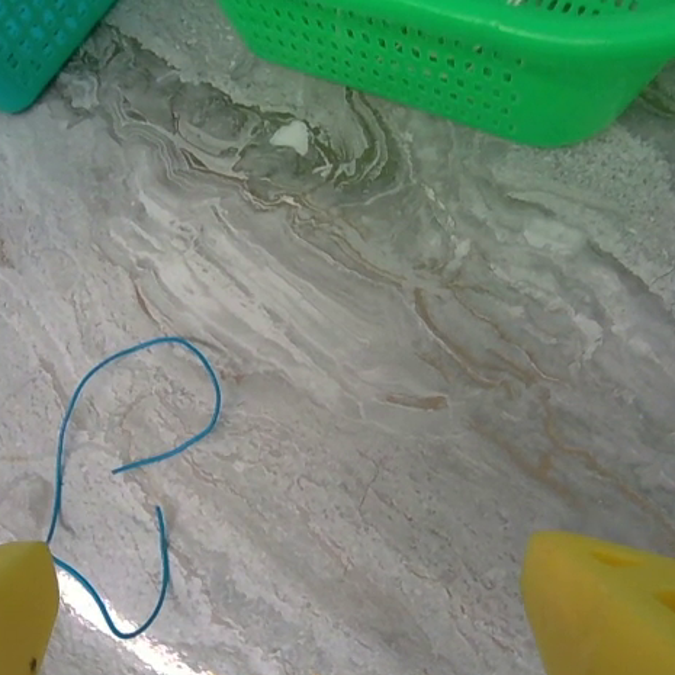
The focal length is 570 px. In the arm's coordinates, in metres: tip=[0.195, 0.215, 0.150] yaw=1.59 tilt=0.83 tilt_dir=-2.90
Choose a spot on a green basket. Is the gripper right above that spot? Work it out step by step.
Green basket: pixel (498, 68)
Going straight down, the gripper lands at: (370, 563)
Offset right in the picture ~ 0.064 m
Offset up in the picture ~ 0.165 m
Picture right, in the arm's axes = (cos(yaw), sin(yaw)) = (cos(1.59), sin(1.59)) = (-0.019, 1.000)
Picture up, in the arm's axes = (-sin(yaw), cos(yaw)) = (-1.000, -0.019)
Move = offset right * picture right + offset up * picture up = 0.064 * (-0.019, 1.000) + 0.165 * (-1.000, -0.019) = (-0.166, 0.061) m
Goal = tip + move = (0.195, 0.215) + (-0.166, 0.061) = (0.029, 0.276) m
Length of the move = sqrt((-0.166)**2 + 0.061**2) = 0.177 m
Lined up (within 0.02 m)? 0.177 >= 0.02, so no
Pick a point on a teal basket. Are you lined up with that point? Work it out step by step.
Teal basket: pixel (0, 50)
Going straight down, the gripper lands at: (370, 563)
Offset right in the picture ~ -0.166 m
Offset up in the picture ~ 0.249 m
Picture right, in the arm's axes = (cos(yaw), sin(yaw)) = (cos(1.59), sin(1.59)) = (-0.019, 1.000)
Picture up, in the arm's axes = (-sin(yaw), cos(yaw)) = (-1.000, -0.019)
Move = offset right * picture right + offset up * picture up = -0.166 * (-0.019, 1.000) + 0.249 * (-1.000, -0.019) = (-0.246, -0.171) m
Goal = tip + move = (0.195, 0.215) + (-0.246, -0.171) = (-0.051, 0.044) m
Length of the move = sqrt((-0.246)**2 + (-0.171)**2) = 0.300 m
Lined up (within 0.02 m)? 0.300 >= 0.02, so no
